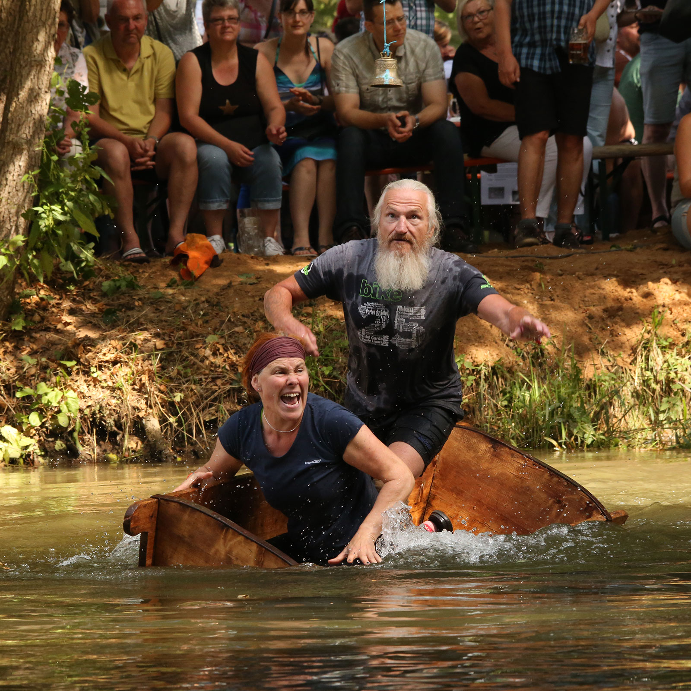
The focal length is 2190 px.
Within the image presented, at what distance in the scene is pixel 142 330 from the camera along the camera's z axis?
17797 mm

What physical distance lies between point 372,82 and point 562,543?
9576 mm

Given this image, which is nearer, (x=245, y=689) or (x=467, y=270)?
(x=245, y=689)

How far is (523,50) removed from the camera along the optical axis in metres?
19.0

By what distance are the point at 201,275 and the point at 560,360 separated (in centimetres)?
349

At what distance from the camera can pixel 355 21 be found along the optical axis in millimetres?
22828

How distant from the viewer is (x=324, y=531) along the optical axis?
9727 mm

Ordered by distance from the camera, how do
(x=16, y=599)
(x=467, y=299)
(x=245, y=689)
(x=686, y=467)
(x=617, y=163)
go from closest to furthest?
(x=245, y=689) → (x=16, y=599) → (x=467, y=299) → (x=686, y=467) → (x=617, y=163)

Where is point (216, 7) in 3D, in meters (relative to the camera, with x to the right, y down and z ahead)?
(-1.12, -2.93, 18.95)

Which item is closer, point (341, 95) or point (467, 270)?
point (467, 270)

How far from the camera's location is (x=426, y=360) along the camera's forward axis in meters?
11.0

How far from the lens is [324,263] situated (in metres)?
11.4

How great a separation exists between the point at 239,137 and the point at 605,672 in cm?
1448

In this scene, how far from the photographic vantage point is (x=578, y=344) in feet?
58.7

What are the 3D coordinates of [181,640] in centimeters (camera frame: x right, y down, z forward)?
(-46, 83, 613)

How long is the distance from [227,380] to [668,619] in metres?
11.1

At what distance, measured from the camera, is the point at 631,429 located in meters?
16.8

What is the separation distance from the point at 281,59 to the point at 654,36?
351 centimetres

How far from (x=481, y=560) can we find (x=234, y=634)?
128 inches

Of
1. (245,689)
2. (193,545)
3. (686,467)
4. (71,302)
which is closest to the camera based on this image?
(245,689)

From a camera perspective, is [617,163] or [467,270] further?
[617,163]

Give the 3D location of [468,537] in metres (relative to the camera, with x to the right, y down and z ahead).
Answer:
(0.60, 0.93, 10.57)

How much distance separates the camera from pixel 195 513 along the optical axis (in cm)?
915
